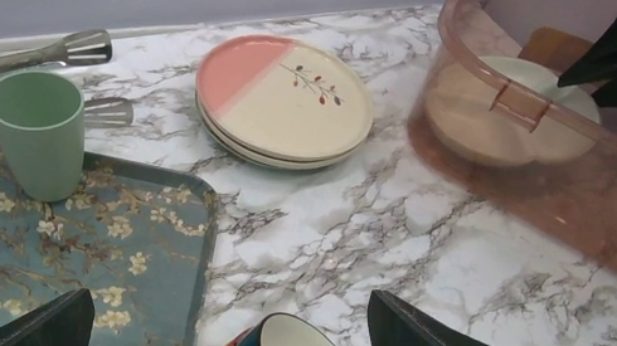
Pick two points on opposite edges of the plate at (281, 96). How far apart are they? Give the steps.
True span ~ 20.6 cm
Opposite edges: (198, 70), (369, 127)
Span in pixels = sqrt((369 - 198)**2 + (127 - 70)**2) = 180 px
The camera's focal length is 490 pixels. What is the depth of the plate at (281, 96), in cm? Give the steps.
Depth = focal length * true span / span in pixels = 490 * 20.6 / 180 = 56.1 cm
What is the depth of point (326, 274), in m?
0.500
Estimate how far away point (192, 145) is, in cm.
56.4
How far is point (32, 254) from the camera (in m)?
0.446
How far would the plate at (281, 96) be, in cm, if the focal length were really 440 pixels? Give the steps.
Depth = focal length * true span / span in pixels = 440 * 20.6 / 180 = 50.4 cm
